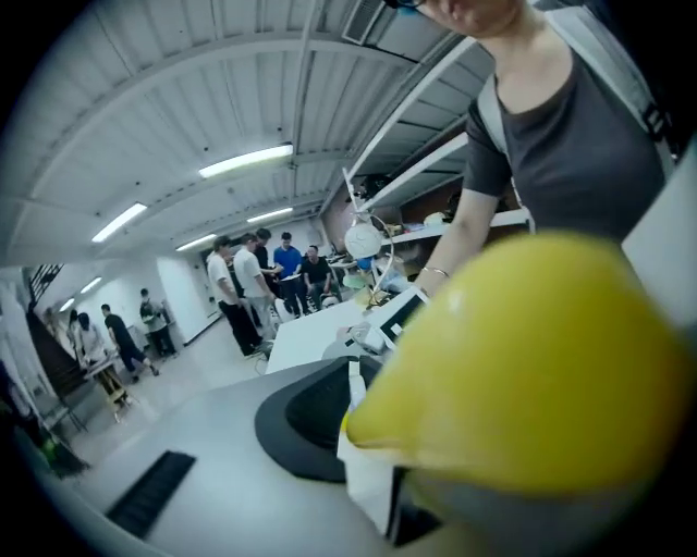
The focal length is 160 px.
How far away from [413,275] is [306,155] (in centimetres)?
272.0

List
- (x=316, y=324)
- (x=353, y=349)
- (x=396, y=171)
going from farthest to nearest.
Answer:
(x=396, y=171) → (x=316, y=324) → (x=353, y=349)

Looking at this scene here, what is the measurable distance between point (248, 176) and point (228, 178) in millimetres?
354

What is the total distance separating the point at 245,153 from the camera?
1492 mm

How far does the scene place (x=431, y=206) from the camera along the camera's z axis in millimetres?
1618

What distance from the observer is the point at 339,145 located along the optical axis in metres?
2.56

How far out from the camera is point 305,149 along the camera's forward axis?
2.40 metres

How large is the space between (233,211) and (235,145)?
2.62 meters

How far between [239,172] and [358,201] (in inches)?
84.38

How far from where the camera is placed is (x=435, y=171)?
1.02 meters

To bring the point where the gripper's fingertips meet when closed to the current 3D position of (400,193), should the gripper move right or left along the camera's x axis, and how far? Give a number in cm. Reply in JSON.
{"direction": "right", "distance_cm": 46.1}

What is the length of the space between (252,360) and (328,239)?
3752mm

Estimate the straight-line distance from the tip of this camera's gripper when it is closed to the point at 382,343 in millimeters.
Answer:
53

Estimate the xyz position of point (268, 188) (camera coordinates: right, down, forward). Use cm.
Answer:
(-191.6, -204.4, 335.2)

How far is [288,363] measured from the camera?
0.48 metres

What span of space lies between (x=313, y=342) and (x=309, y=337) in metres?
0.05

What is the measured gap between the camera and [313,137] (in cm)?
214.6

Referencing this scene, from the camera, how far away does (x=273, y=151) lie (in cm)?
165.2

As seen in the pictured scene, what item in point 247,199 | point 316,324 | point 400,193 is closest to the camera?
point 316,324

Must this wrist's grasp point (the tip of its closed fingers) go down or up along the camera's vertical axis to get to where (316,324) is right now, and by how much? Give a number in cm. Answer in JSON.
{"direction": "down", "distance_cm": 17.4}

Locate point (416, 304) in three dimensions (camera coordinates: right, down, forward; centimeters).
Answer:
(6.2, 2.7, 14.8)

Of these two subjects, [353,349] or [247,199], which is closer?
[353,349]

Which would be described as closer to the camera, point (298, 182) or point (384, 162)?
point (384, 162)

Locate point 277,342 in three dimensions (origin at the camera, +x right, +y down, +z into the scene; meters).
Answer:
(-0.319, 0.289, 0.653)

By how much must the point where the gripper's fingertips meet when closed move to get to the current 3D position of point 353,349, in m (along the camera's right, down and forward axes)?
(-0.004, 0.038, 0.082)

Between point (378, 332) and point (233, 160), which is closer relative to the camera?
point (378, 332)

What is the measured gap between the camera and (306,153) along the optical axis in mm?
2480
